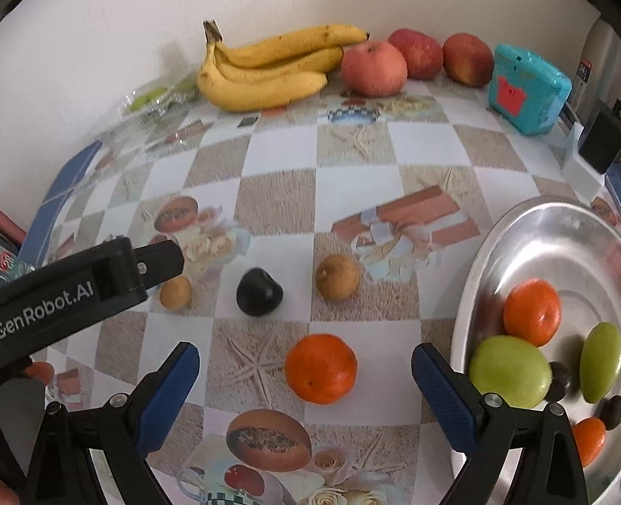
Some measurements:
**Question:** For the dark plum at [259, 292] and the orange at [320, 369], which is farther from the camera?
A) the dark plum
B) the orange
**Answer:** A)

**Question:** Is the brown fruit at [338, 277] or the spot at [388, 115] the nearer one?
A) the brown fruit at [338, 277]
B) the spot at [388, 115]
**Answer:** A)

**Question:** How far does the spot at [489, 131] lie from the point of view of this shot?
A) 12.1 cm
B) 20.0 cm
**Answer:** B)

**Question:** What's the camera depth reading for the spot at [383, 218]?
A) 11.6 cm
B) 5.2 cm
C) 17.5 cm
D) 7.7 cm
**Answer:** C)

